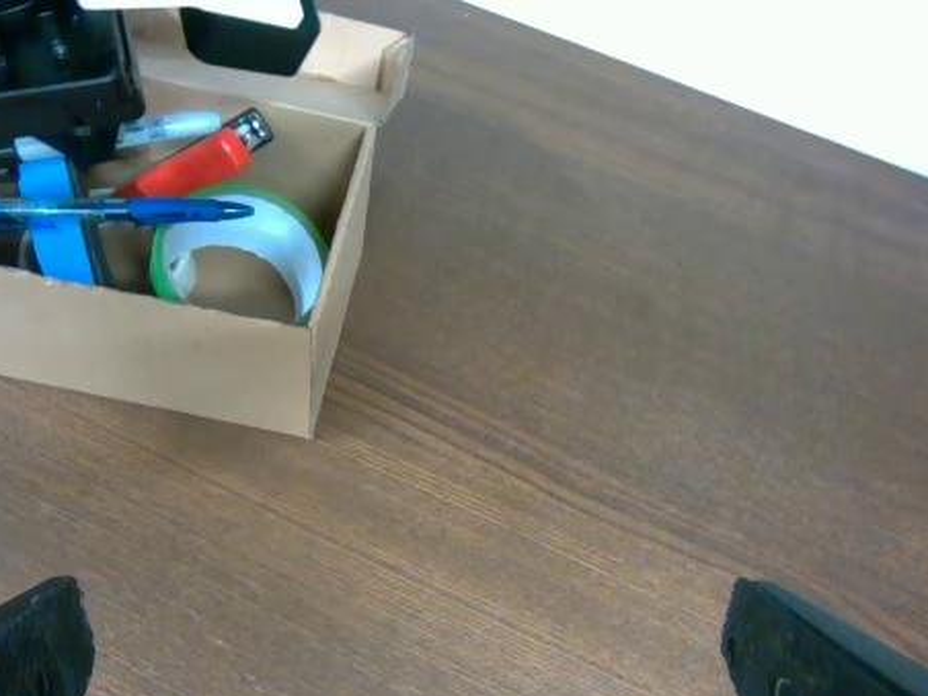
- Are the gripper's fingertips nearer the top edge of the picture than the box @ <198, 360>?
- No.
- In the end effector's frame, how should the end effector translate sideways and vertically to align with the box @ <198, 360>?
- Left: 3.9 in, then down: 2.0 in.
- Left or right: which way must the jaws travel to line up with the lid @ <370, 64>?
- Left.
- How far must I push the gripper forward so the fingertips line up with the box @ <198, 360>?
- About 8.0 in.
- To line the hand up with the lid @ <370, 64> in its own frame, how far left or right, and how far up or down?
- Left: 1.2 in, then up: 2.8 in.
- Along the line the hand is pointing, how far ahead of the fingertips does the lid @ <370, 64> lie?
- About 16.6 in.
